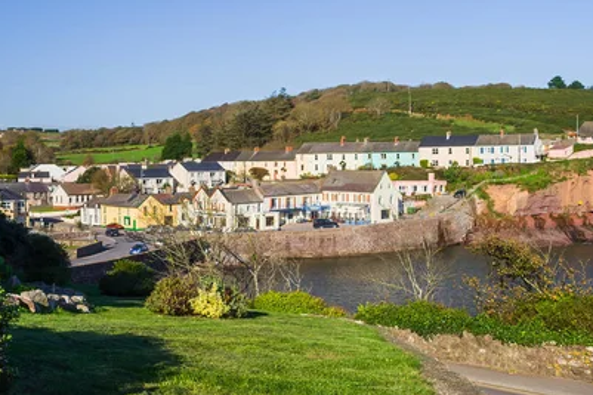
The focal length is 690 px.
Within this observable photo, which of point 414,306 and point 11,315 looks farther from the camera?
point 414,306

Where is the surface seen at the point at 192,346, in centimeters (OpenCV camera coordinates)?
(-193, 277, 1297)

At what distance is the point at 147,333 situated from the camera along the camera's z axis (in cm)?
1408

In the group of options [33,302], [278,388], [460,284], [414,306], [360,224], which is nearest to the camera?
[278,388]

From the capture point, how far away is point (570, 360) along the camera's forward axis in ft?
54.9

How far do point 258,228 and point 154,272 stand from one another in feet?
124

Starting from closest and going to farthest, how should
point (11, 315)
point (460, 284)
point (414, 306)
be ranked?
point (11, 315) → point (414, 306) → point (460, 284)

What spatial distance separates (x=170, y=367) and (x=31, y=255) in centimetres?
2266

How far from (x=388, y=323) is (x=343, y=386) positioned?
31.3ft

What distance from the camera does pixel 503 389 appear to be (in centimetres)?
1628

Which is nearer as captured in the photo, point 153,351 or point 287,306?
point 153,351

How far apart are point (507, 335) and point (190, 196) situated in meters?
56.2

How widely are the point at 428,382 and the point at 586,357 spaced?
6112 millimetres

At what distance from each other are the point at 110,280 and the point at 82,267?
1212cm

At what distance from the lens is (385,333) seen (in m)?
18.9

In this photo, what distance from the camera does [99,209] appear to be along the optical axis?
77.6 metres

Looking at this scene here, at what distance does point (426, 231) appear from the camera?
67.5 metres

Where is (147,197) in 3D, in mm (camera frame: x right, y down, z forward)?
(-15837, 0, 72857)

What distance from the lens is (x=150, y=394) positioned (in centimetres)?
939

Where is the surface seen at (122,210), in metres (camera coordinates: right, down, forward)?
(-19.02, 1.45, 74.86)

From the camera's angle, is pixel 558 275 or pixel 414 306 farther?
pixel 558 275

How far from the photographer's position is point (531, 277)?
73.8ft

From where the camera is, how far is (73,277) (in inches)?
1517
